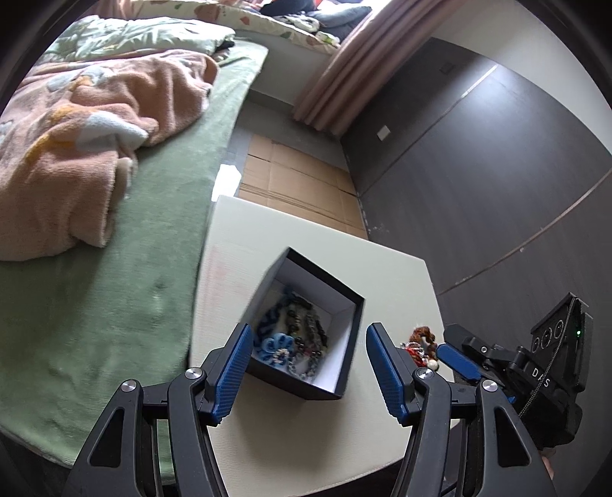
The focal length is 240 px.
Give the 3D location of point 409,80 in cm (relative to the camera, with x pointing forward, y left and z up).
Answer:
(103.9, -64.6, 117.6)

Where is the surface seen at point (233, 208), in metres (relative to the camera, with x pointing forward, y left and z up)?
(0.290, 0.096, 0.075)

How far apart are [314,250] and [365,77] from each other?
4.922 ft

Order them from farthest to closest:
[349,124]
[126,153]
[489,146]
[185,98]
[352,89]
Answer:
[349,124], [352,89], [489,146], [185,98], [126,153]

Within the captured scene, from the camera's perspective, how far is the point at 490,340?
0.550m

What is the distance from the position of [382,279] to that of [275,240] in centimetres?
19.1

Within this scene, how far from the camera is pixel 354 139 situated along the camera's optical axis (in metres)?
1.488

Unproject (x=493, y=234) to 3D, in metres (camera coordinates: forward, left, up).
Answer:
(0.609, -0.632, 0.106)

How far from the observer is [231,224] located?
27.8cm

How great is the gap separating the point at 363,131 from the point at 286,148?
1.951ft

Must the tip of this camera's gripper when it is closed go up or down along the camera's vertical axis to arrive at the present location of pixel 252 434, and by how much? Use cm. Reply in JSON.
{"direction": "down", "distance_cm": 12.3}

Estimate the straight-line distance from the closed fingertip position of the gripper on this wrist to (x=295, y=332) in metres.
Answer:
0.115

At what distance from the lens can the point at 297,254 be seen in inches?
9.14

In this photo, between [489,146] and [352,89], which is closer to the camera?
[489,146]

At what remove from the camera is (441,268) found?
784 millimetres

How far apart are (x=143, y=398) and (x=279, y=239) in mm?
262

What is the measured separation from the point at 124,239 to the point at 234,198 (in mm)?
155

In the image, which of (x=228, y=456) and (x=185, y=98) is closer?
(x=228, y=456)

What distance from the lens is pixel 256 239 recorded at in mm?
288

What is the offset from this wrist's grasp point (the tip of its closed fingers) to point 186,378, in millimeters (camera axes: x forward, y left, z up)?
(-59, 45, -7)

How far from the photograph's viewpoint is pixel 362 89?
1217mm

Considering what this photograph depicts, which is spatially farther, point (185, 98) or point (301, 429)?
point (185, 98)

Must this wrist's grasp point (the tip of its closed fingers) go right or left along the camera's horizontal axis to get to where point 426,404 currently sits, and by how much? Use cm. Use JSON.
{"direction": "right", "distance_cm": 3.9}

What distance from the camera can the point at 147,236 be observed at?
0.211m

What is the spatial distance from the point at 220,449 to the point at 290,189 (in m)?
1.070

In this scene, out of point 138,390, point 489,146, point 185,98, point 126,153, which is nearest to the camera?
point 138,390

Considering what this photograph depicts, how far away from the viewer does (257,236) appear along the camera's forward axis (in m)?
0.290
